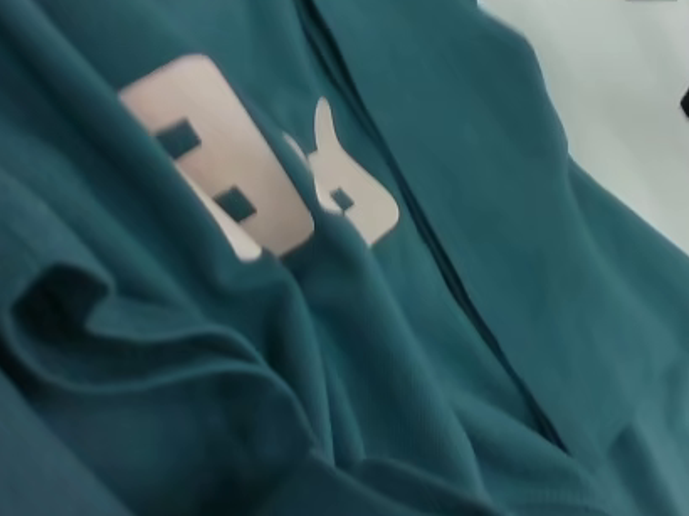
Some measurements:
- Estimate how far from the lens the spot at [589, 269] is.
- The range from the camera to the spot at [589, 269] is 0.377 metres.
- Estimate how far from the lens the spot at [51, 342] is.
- The range from the camera to the spot at [51, 342] is 0.213 metres.
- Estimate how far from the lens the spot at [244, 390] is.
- The range from the camera to the spot at [244, 390] is 0.231 metres.
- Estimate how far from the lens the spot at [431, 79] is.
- The range from the camera to the spot at [431, 79] is 0.363 metres.
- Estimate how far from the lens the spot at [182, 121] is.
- The range from the camera to the spot at [182, 121] is 0.249 metres.
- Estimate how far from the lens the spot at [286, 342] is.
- The range from the camera to the spot at [286, 342] is 0.249 metres.
